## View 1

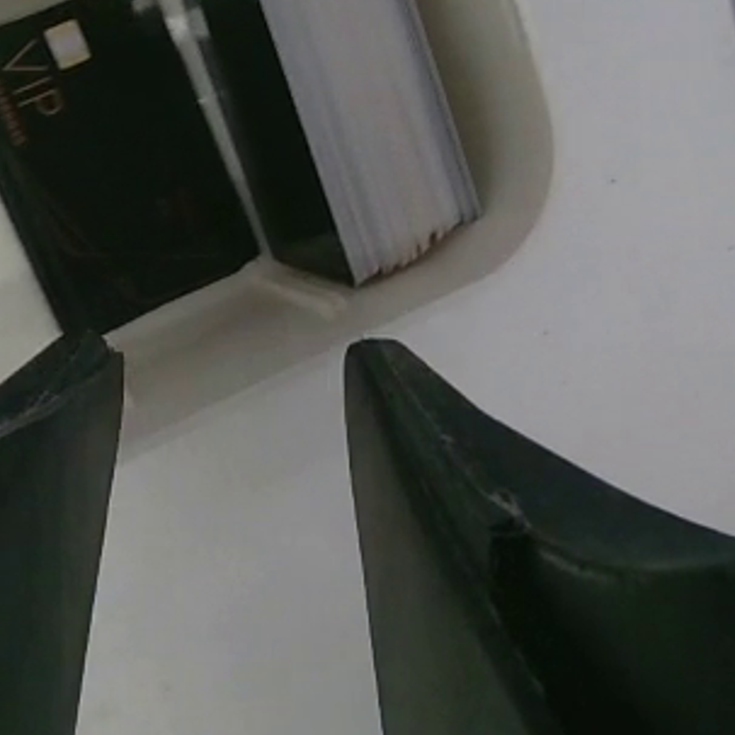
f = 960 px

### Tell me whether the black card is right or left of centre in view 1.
Left.

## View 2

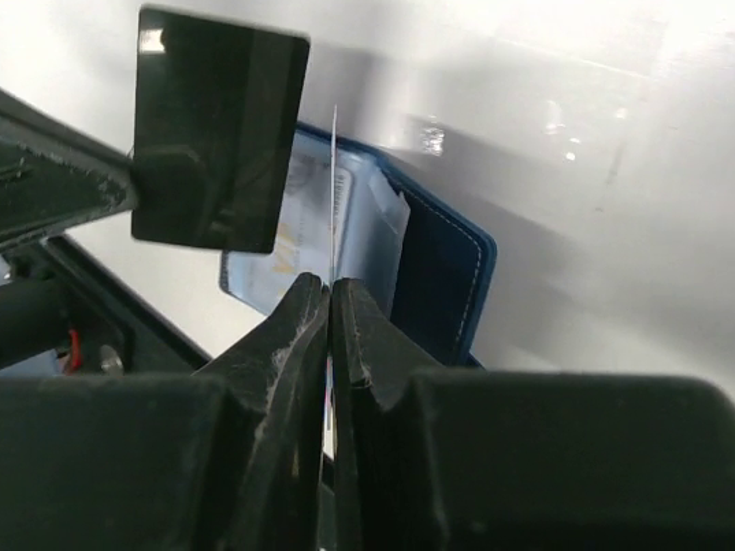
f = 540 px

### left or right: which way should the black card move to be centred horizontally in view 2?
Right.

